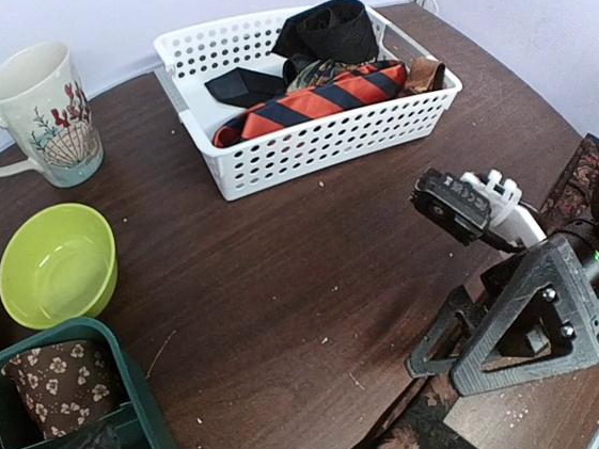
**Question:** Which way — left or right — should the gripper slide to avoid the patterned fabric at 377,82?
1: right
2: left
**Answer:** 2

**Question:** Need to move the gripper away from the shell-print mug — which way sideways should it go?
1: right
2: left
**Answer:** 1

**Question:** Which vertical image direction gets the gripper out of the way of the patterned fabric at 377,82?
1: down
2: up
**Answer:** 1

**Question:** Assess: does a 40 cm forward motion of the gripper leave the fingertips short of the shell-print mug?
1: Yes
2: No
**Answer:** 2

